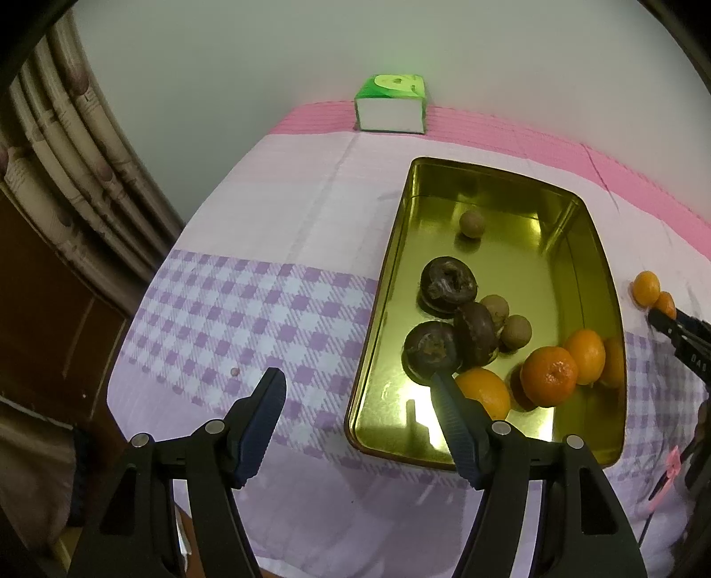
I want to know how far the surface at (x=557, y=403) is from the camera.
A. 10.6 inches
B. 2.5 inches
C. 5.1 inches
C
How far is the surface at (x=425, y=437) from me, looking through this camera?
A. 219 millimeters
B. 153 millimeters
B
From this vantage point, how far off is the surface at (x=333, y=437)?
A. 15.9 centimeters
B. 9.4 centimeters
A
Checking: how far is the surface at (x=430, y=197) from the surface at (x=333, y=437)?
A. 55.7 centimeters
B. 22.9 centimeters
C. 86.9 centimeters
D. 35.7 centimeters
B
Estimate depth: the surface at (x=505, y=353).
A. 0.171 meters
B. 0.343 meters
A
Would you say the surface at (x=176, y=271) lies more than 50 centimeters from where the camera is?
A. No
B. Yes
A
